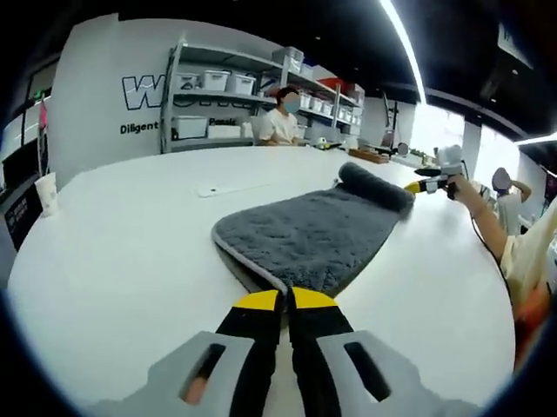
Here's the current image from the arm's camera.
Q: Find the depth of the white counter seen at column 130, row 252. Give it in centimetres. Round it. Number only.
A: 16
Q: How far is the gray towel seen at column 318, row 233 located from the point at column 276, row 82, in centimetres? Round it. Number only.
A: 337
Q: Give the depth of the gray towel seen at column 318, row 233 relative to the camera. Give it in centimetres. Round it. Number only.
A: 22
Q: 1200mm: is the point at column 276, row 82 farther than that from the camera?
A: Yes
